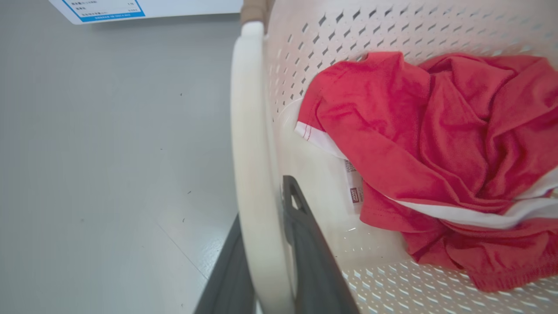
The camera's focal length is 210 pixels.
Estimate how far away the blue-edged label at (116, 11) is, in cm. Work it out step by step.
Real size ≈ 5.9 cm
Edges: (73, 11), (142, 11)
Size in the image = 142 - 73 = 69 px
Distance from the camera = focal length * real size / size in the image = 210 * 5.9 / 69 = 18.0 cm
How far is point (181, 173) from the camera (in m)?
0.21
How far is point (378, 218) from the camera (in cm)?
19.0
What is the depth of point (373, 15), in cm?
14.4
